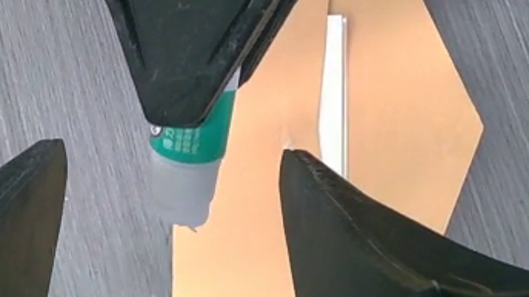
Q1. How close are the fingertips to the envelope at (412, 120), distance-wise (mm)? Roughly is fine. Digits only.
A1. 221

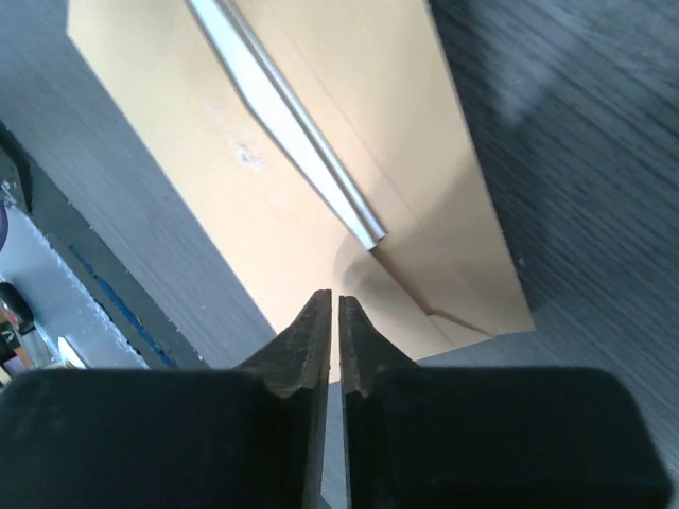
Q2. How close are the fingertips to the envelope at (364, 64), distance-wise (mm)? Roughly is fine. Digits only.
A2. 79

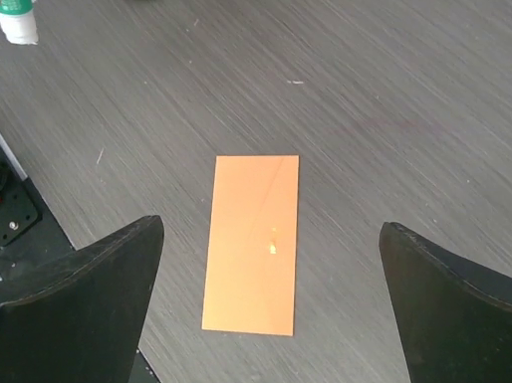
Q3. How close are the fingertips to the green glue stick at (12, 4), distance-wise (mm)? Roughly is fine. Digits only.
A3. 187

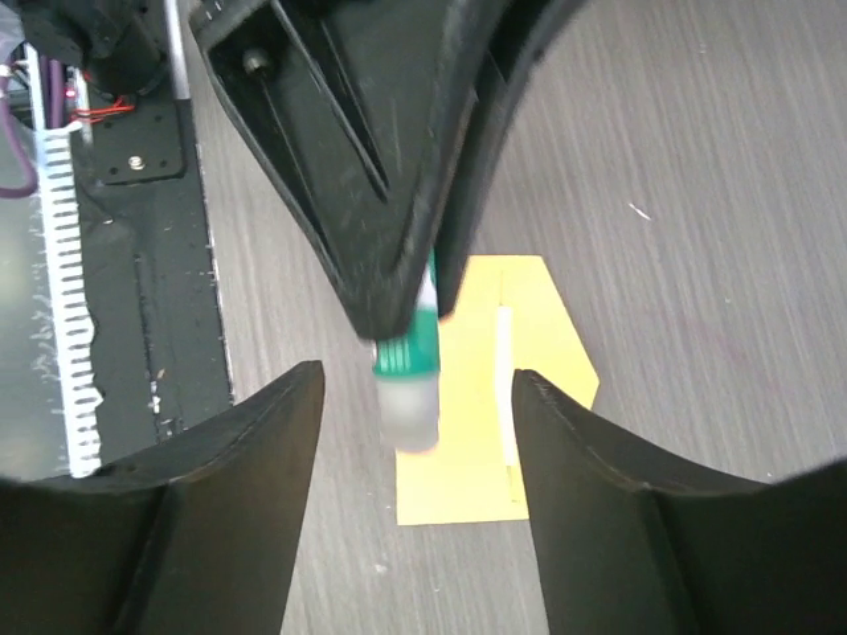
Q4. How close are the fingertips to the green-and-white glue stick at (406, 367), distance-wise (mm)? Roughly is fine. Digits only.
A4. 15

